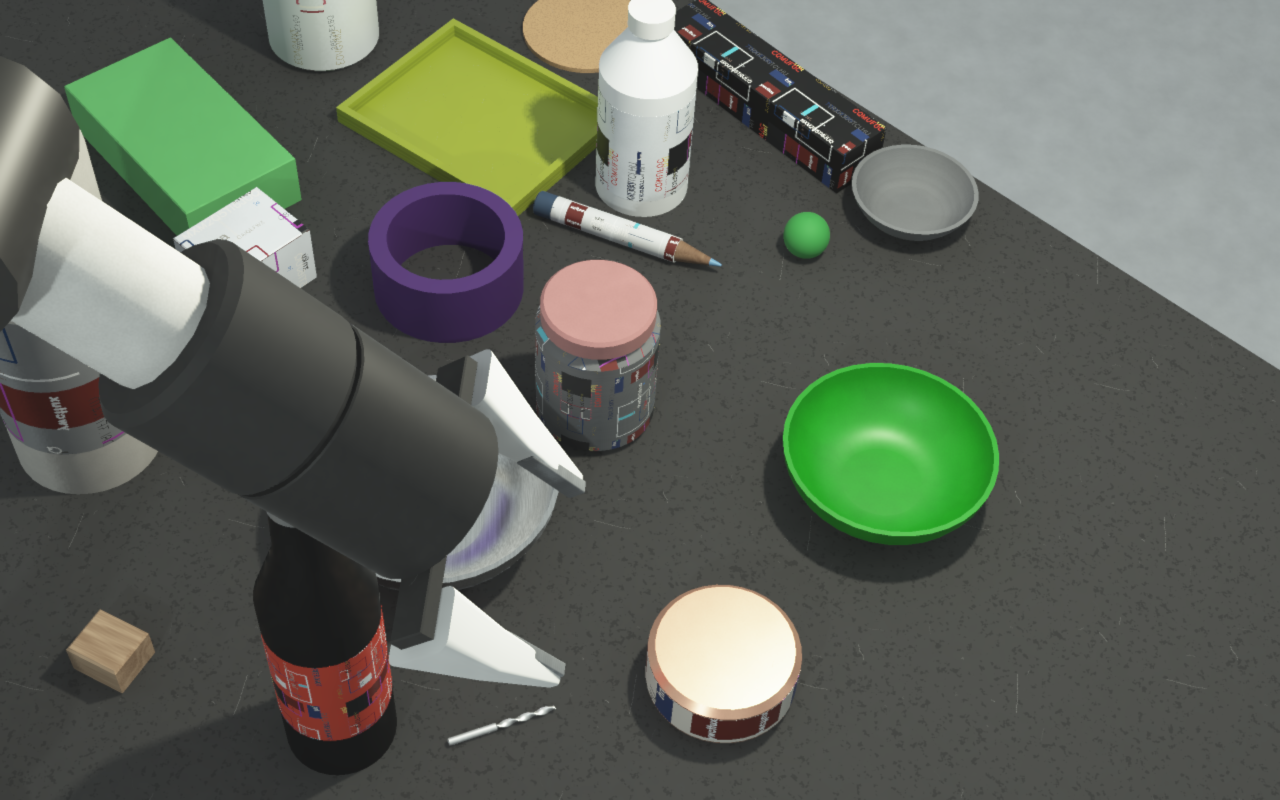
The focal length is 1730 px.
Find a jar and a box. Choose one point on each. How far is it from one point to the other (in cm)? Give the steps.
Jar: at (596, 355), depth ~ 99.7 cm
Box: at (777, 96), depth ~ 122.5 cm
Gap in the image plane ~ 22.5 cm
Depth gap = 122.5 - 99.7 = 22.8 cm
Total distance = sqrt(gap in the image plane**2 + depth gap**2) = sqrt(22.5**2 + 22.8**2) = 32.0 cm
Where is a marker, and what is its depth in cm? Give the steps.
Pixel: (618, 230)
Edges: (535, 201), (720, 265)
Span in pixels = sqrt((720 - 535)**2 + (265 - 201)**2) = 196 px
Real span ~ 13.5 cm
Depth = focal length * real span / span in pixels = 1730 * 13.5 / 196 = 119.2 cm
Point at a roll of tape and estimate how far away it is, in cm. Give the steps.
Pixel: (440, 226)
Edges: (444, 182), (447, 342)
Span in pixels = sqrt((447 - 444)**2 + (342 - 182)**2) = 160 px
Real span ~ 10.9 cm
Depth = focal length * real span / span in pixels = 1730 * 10.9 / 160 = 117.9 cm
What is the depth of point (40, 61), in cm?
127.1
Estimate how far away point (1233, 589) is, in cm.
102.8
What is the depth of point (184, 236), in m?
1.105
